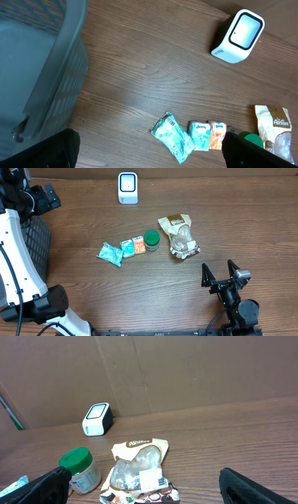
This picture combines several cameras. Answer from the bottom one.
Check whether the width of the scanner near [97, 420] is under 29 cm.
yes
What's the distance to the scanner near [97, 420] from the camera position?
Around 22.1 in.
